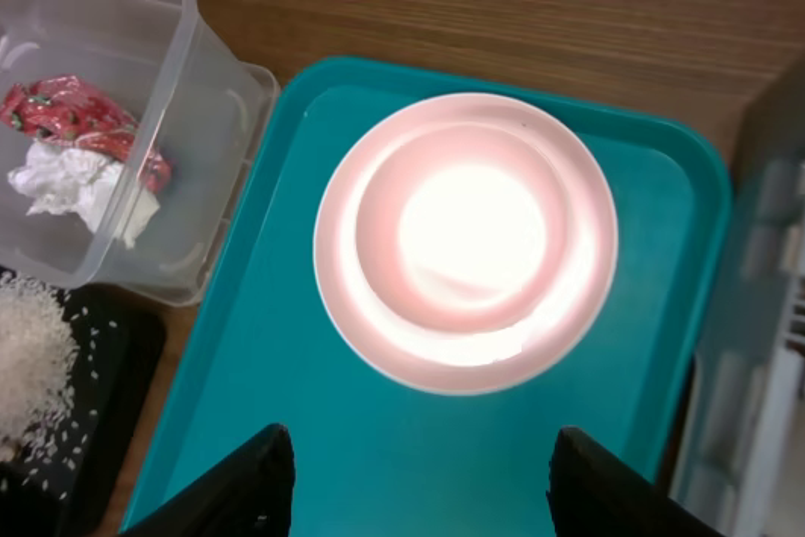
Operator: How wide does the white bowl near column 466, row 232 measure, in centimetres? No need to be exact. Write numbers in words.
Robot: nineteen centimetres
Operator: Which is further off, the red wrapper near column 58, row 108 or the white bowl near column 466, row 232?
Robot: the red wrapper
Operator: Say the depth of the shallow black rectangular plastic tray near column 28, row 515. (Unit: centimetres) No need to be exact. Write numbers in words.
Robot: thirty-seven centimetres
Operator: How far is the red wrapper near column 58, row 108 to the shallow black rectangular plastic tray near column 28, row 515, in centimetres? No need to be exact. Write numbers in words.
Robot: thirty-one centimetres
